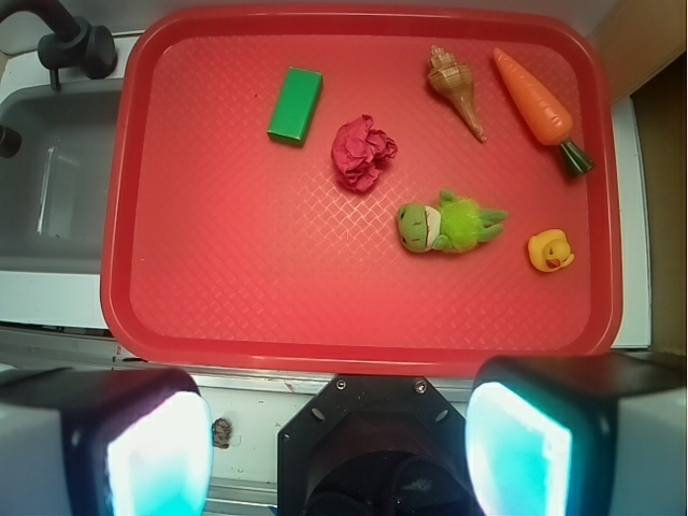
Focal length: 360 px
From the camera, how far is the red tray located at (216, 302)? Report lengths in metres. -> 0.282 metres
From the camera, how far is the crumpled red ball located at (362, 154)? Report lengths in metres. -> 0.251 metres
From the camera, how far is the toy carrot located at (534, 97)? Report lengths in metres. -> 0.266 metres
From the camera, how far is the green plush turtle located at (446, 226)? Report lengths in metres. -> 0.251 metres
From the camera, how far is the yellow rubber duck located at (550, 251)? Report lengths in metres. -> 0.254 metres
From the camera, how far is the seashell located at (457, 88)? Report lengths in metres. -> 0.269 metres
